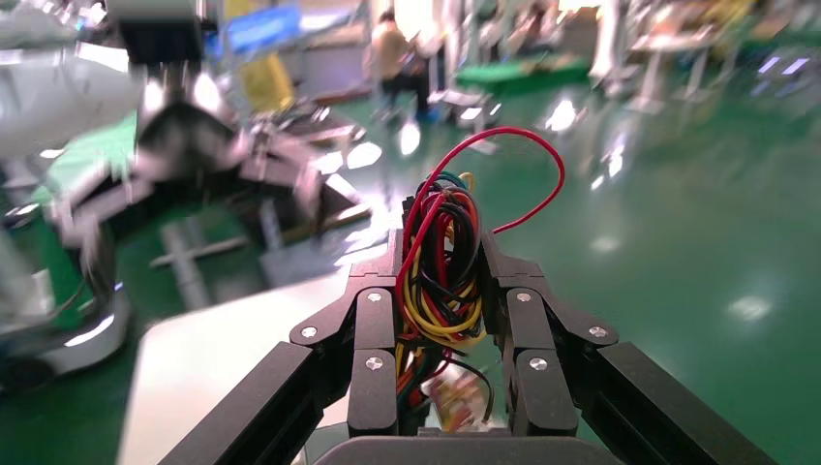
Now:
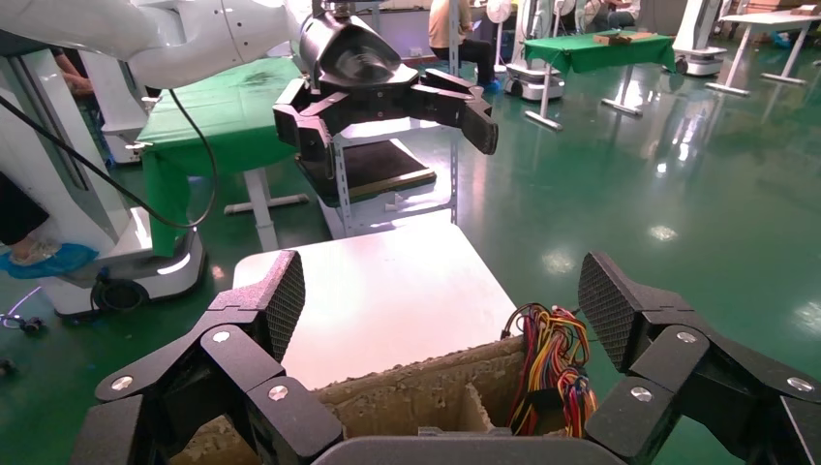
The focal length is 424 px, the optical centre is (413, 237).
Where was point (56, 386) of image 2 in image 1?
out of view
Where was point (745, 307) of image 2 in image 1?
[683, 314]
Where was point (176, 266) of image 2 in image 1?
[89, 335]
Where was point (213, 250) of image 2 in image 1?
[141, 307]
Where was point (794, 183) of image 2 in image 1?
[712, 190]
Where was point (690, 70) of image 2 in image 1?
[612, 90]
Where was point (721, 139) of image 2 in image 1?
[646, 152]
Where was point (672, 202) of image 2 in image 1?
[608, 215]
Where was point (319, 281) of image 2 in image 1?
[236, 344]
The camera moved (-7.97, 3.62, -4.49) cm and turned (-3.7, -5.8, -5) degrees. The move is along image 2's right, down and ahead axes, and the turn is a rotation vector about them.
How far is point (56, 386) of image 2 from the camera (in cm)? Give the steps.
Same point in image 1: out of view, so can't triangulate
Depth ≈ 159.6 cm
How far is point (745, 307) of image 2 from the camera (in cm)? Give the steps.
Same point in image 1: (683, 314)
Lens distortion: small
With the camera's turn undone = (683, 314) rotated by (3.7, 5.8, 5) degrees = (737, 317)
Parallax in y = 317 - 307 = 10 px
Pixels from centre = 317 - 237 = 80 px
Depth = (focal length × move down - pixels from centre × move ahead) / parallax = (424 × 3.62 - 80 × (-4.49)) / 10 = (1534.88 - (-359.2)) / 10 = 1894.08 / 10 = 189.4 cm
